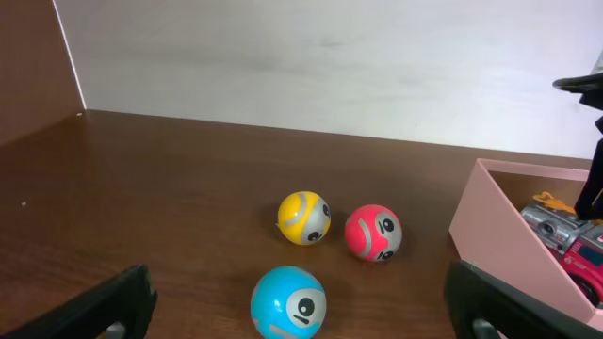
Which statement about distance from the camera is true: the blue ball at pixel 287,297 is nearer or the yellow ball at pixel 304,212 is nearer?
the blue ball is nearer
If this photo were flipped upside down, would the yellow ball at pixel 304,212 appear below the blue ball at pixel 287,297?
yes
